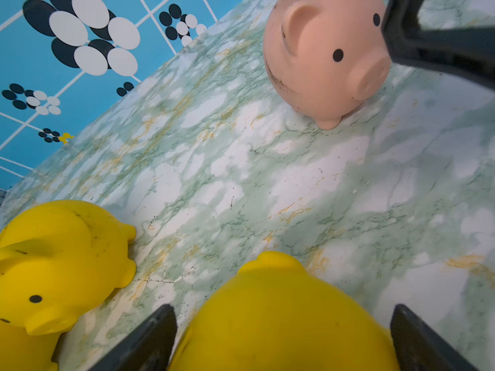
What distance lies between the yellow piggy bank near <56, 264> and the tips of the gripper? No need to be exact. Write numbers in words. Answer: eight inches
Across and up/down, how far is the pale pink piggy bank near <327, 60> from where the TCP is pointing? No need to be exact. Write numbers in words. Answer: one inch right, then four inches up
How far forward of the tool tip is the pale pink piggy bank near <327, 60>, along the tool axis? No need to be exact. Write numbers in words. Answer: five inches
